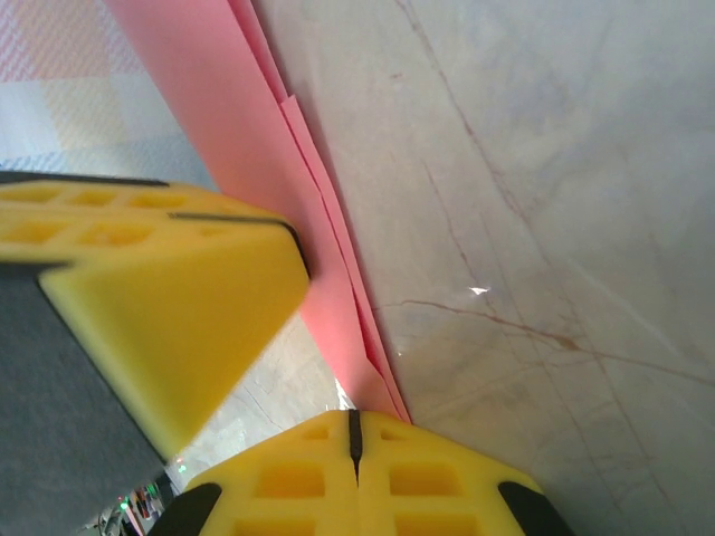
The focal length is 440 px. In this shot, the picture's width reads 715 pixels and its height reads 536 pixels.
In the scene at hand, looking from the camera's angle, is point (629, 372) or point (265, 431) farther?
point (265, 431)

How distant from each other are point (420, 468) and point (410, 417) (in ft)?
0.04

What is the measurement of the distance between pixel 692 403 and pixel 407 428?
0.05 m

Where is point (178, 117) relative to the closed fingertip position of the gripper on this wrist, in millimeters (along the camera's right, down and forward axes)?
(-45, -73, 16)

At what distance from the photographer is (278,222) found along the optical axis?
8.1 centimetres

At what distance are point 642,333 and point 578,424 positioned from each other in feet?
0.05

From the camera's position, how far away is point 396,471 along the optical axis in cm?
7.0

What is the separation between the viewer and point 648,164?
0.04 metres

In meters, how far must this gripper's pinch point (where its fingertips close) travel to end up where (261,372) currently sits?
0.05

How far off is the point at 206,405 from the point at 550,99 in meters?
0.06

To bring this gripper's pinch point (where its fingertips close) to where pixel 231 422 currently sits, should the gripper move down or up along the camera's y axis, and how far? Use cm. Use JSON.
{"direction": "down", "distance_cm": 2.5}

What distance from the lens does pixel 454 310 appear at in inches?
2.57

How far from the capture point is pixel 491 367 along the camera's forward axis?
0.06 metres

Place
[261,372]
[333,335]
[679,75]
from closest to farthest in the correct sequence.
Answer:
[679,75], [333,335], [261,372]

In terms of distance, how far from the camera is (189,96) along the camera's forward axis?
3.94 inches

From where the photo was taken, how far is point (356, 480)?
64 mm

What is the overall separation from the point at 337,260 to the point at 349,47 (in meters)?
0.04

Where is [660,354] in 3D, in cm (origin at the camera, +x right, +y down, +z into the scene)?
(3.3, 0.9, 4.6)

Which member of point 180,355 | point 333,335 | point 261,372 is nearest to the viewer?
point 180,355

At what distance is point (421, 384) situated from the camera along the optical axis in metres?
0.08

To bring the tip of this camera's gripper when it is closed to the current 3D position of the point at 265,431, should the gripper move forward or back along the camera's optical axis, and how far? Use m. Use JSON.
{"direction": "forward", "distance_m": 0.053}

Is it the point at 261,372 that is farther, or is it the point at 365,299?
the point at 261,372

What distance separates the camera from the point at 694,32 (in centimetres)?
3.5

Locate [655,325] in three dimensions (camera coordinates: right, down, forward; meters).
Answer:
(0.031, 0.006, 0.045)

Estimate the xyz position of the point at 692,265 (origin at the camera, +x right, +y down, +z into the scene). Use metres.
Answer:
(0.032, 0.000, 0.041)
